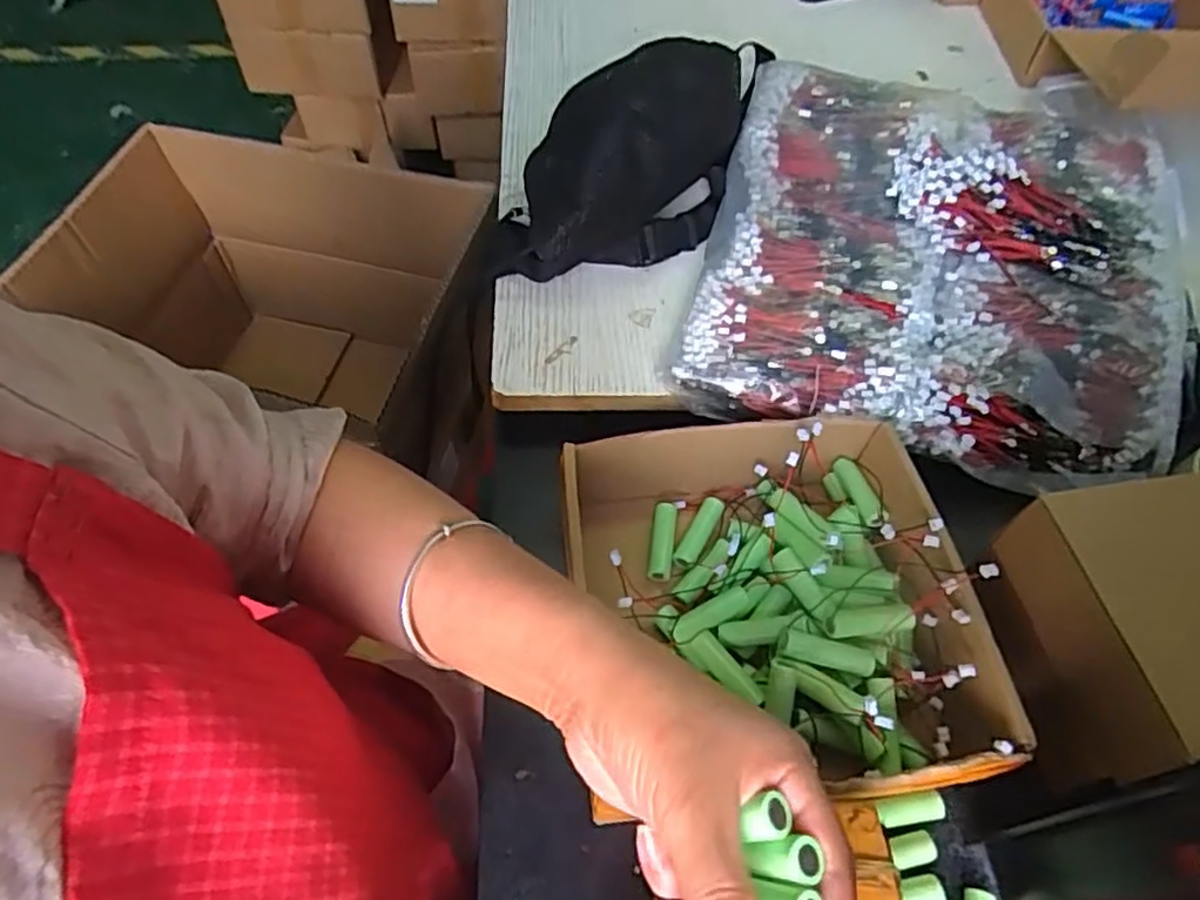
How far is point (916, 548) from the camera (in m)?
0.378
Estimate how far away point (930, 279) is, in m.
0.495
